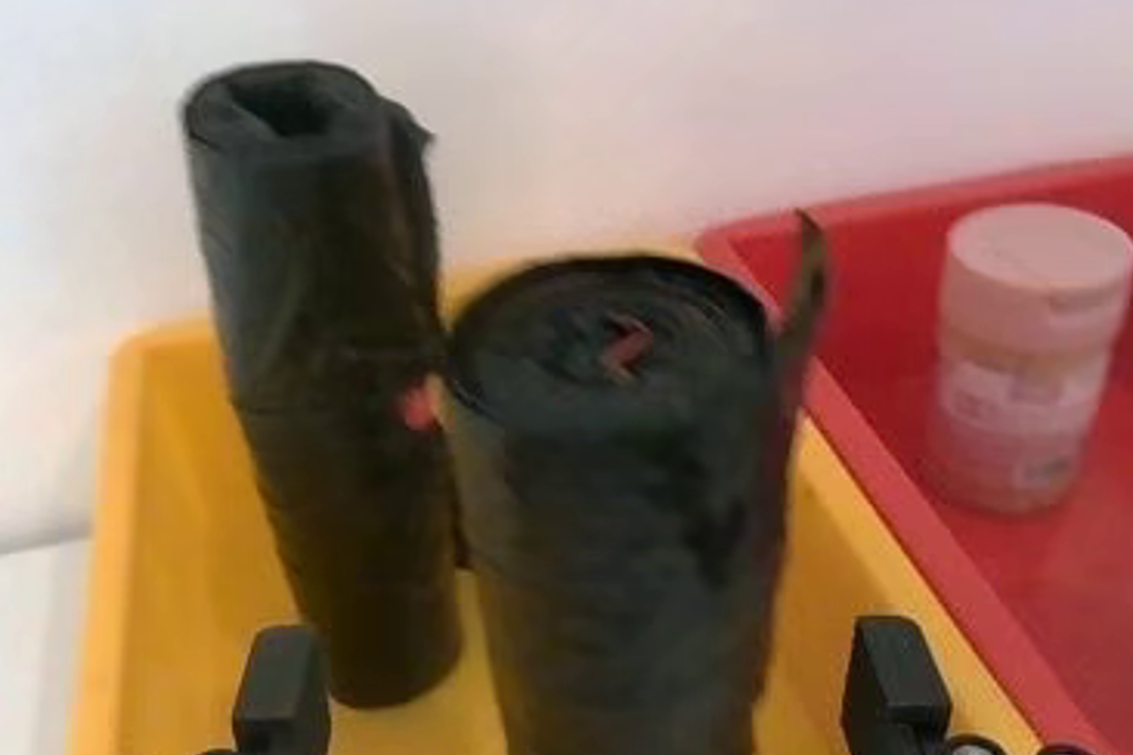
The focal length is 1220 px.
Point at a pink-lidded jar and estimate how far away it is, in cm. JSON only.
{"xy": [1038, 273], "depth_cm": 34.4}
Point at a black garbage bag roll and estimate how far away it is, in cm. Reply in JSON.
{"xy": [317, 221], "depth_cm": 25.0}
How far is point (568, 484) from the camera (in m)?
0.156
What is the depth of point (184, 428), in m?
0.383
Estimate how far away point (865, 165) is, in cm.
41.3
